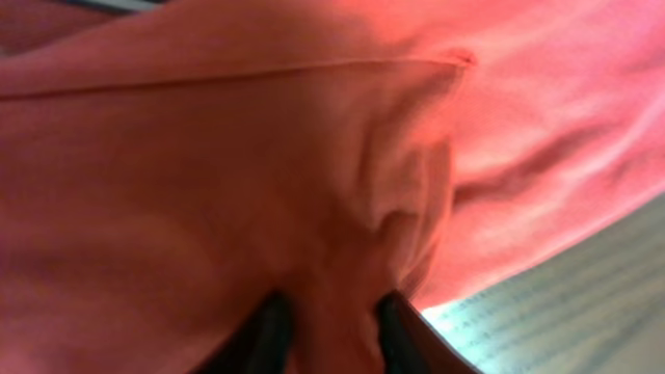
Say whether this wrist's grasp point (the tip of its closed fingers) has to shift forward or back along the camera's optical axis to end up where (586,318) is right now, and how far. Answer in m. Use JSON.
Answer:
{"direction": "forward", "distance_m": 0.028}

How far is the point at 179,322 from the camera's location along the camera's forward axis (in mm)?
91

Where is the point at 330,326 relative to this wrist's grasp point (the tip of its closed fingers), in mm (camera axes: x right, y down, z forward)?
(0, 6, 1)

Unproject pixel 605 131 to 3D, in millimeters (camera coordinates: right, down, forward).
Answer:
(86, -18, 107)

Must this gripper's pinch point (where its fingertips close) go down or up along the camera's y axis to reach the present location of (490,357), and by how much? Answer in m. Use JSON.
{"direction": "down", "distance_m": 0.026}

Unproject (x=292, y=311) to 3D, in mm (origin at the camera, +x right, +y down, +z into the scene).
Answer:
(-12, 35, 95)

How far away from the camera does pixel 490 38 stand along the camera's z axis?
0.09 m

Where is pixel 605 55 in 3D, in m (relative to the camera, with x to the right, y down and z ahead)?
(0.083, -0.041, 0.103)

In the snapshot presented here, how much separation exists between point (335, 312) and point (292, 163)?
0.04 m

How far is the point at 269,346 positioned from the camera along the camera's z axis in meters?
0.07

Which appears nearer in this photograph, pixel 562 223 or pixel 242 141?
pixel 242 141

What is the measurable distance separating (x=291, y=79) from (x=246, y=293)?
5.9 centimetres

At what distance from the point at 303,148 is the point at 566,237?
3.66 inches

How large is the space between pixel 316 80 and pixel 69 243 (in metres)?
0.07

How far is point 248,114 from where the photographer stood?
0.284 feet

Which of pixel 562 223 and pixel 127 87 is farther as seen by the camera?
pixel 562 223

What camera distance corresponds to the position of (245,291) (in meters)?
0.09

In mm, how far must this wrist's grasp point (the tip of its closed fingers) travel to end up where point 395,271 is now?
21

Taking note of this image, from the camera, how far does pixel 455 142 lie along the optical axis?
99mm

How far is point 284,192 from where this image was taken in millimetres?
92

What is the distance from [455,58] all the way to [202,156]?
7.4 centimetres

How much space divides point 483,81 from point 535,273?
67 mm

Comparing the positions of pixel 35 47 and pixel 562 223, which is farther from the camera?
pixel 562 223

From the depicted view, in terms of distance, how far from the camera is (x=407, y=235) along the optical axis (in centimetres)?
9.7

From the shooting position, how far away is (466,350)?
11.5 centimetres
